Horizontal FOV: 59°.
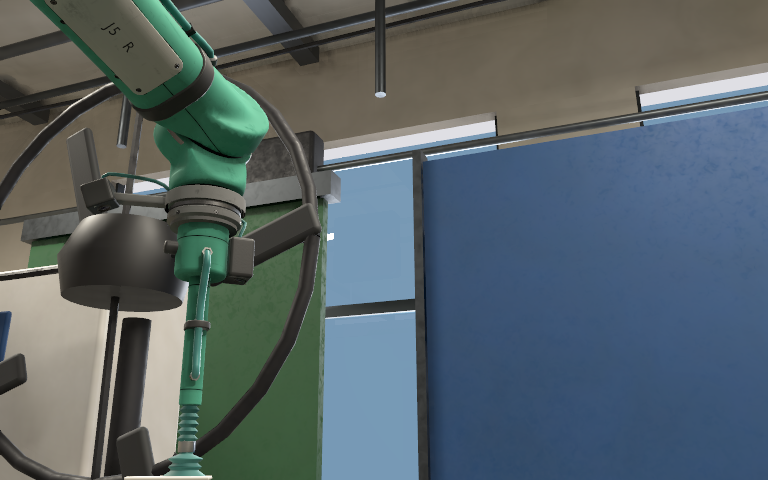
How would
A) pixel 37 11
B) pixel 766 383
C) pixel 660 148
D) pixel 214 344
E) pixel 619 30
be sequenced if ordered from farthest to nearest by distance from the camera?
1. pixel 37 11
2. pixel 619 30
3. pixel 214 344
4. pixel 660 148
5. pixel 766 383

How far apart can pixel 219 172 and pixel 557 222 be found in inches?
93.55

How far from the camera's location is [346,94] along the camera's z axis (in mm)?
5180

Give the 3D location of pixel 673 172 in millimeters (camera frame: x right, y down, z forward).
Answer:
(1149, -268, 2701)

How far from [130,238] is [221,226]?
1.15m

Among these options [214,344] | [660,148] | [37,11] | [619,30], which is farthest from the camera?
[37,11]

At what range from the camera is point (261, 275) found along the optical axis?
10.233 feet

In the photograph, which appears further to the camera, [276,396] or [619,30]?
[619,30]

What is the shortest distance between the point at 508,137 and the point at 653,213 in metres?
1.32

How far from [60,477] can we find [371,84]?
3979mm

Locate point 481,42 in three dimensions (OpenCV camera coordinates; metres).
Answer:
(0.702, -1.421, 4.896)

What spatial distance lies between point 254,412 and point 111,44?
260.4 cm

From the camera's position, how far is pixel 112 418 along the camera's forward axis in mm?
1681

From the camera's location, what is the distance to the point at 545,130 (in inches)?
149.09

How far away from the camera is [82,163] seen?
1883mm

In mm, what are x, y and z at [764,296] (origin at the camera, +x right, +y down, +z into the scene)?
(1373, 204, 2455)

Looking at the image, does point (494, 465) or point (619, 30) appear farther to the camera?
point (619, 30)

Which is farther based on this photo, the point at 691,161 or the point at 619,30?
the point at 619,30

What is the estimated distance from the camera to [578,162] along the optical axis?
2.85m

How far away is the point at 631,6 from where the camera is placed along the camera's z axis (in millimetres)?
4566

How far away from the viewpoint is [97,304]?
1.80 meters

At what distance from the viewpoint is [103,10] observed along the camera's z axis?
480 millimetres

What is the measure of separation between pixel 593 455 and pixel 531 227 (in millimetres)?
923
